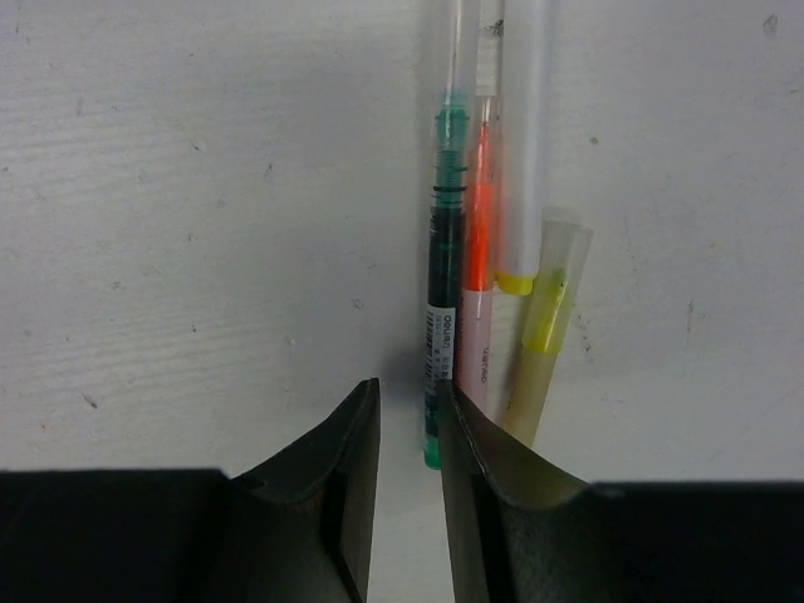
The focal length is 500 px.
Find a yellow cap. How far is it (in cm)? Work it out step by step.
Pixel: (515, 285)
Opposite edges: (497, 283), (532, 286)
Apparent span = √((532 - 497)² + (286 - 283)²) = 35 px
Actual span ≈ 1.0 cm
Depth = focal length × actual span / apparent span = 500 × 1.0 / 35 = 14.3 cm
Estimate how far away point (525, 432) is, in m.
0.165
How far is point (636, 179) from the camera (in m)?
0.144
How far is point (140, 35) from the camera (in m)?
0.120
